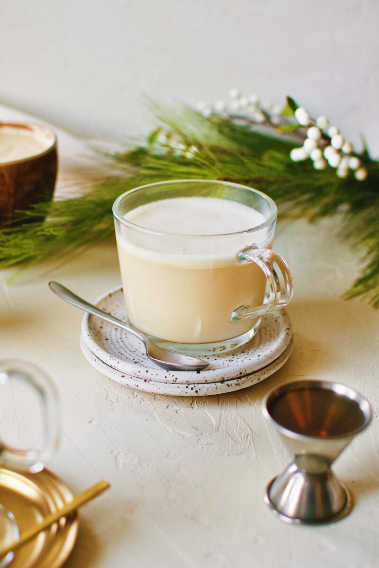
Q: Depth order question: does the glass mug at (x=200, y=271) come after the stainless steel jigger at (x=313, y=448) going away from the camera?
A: yes
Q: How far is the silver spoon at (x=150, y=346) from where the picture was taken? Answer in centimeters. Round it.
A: 58 cm
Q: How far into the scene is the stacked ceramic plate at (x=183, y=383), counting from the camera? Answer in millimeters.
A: 548 mm
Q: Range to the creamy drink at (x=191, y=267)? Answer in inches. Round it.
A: 22 in
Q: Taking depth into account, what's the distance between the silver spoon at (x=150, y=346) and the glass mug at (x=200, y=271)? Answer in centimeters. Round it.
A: 6 cm
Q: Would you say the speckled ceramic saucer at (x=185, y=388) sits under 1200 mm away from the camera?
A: yes
